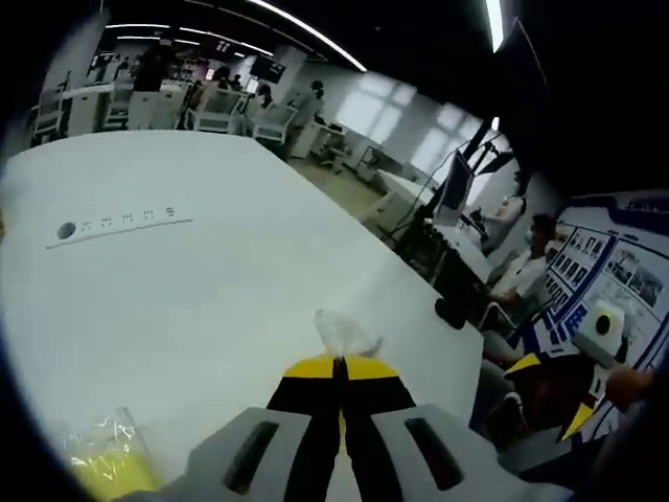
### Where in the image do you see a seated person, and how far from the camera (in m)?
column 523, row 277, 1.13m

